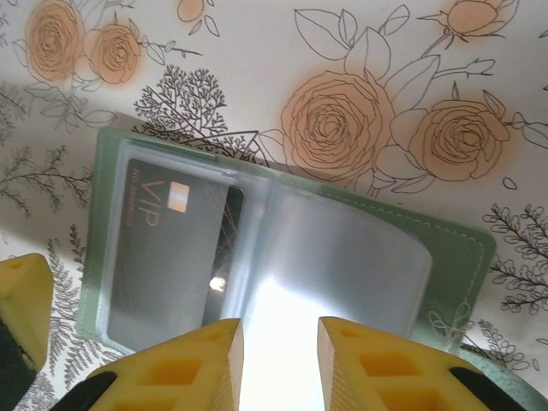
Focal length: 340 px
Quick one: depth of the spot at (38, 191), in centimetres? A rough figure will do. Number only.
18
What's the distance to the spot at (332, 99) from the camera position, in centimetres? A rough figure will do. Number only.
12
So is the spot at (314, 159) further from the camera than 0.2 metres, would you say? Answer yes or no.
No
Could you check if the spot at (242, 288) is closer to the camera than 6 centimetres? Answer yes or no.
No
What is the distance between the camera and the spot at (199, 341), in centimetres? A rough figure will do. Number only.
8
